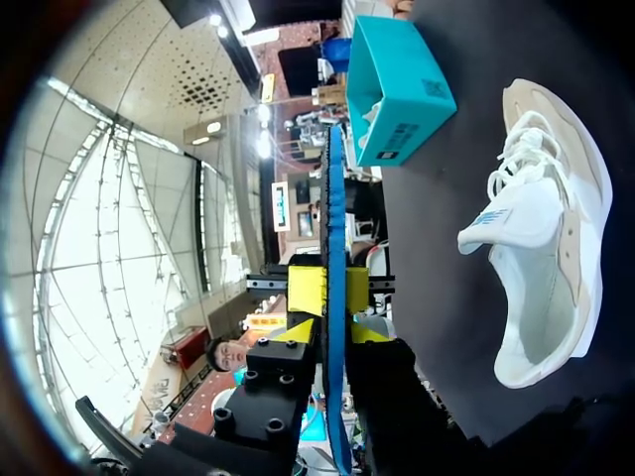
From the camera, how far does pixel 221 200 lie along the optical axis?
233.17 inches

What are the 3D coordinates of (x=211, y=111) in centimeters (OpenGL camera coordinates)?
(-366.9, 407.1, -468.4)

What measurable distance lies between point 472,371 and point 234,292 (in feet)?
24.01

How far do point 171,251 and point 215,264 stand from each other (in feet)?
5.85

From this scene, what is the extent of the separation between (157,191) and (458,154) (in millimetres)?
6041

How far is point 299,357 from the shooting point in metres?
0.07

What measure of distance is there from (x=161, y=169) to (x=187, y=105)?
2330 mm

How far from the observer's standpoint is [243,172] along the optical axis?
6.09 m

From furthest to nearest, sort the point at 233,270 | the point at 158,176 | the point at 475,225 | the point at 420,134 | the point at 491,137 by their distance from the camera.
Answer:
the point at 233,270 > the point at 158,176 > the point at 420,134 > the point at 491,137 > the point at 475,225

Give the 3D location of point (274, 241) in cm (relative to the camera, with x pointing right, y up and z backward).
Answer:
(-198.2, 8.7, -709.7)

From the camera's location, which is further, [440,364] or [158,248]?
[158,248]

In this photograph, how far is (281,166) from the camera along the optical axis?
6540mm

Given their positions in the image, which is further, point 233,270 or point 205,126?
point 233,270

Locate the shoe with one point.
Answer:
(557, 247)

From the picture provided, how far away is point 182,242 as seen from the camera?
15.711 feet

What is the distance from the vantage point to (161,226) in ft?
13.26

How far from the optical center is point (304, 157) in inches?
251.75

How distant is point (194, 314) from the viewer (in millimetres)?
4736

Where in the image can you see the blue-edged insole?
(334,198)
